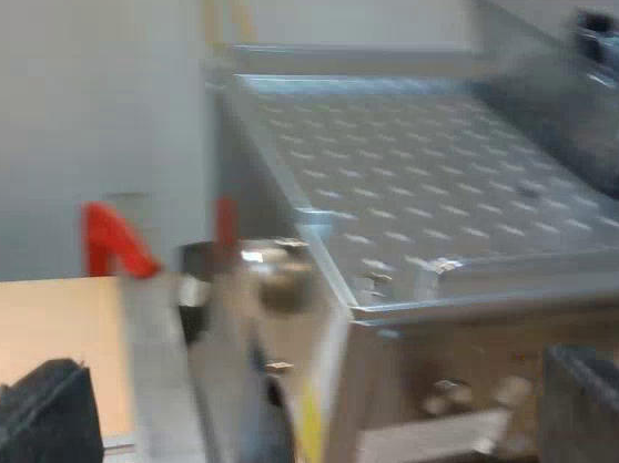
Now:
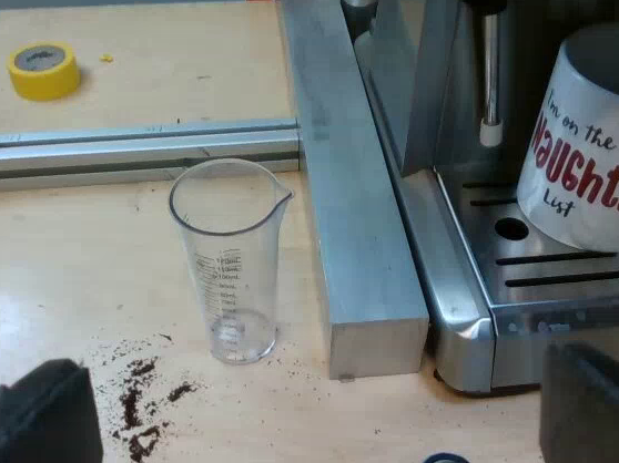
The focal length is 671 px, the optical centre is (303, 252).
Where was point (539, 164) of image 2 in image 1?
out of view
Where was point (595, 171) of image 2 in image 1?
out of view
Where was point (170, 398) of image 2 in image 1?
out of view
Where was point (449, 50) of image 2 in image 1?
[264, 425]
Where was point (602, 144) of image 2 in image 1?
out of view
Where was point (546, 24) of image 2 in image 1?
hidden
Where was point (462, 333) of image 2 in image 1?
out of view
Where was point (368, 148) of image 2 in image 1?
out of view
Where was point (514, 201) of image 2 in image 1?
out of view
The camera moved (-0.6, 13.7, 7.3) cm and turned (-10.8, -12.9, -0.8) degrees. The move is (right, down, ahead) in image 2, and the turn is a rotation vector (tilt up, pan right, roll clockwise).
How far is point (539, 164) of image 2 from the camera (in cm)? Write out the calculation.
In image 1: out of view, so can't triangulate
Depth ≈ 35.9 cm
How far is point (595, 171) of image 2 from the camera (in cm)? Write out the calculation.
In image 1: out of view, so can't triangulate
Depth ≈ 33.0 cm
